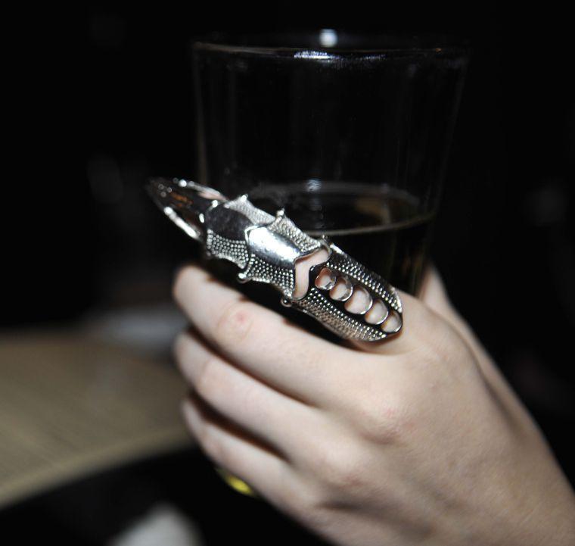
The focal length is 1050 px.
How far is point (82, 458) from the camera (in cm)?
37.6
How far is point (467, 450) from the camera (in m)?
0.287
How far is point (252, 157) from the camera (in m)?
0.314
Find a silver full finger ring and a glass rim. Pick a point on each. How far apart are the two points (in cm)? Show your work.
Silver full finger ring: at (279, 258), depth ≈ 28.4 cm
Glass rim: at (332, 45), depth ≈ 36.7 cm
Difference across the image ≈ 7.8 cm
Depth difference = 36.7 - 28.4 = 8.3 cm
Distance = √(difference across the image² + depth difference²) = √(7.8² + 8.3²) = 11.4 cm
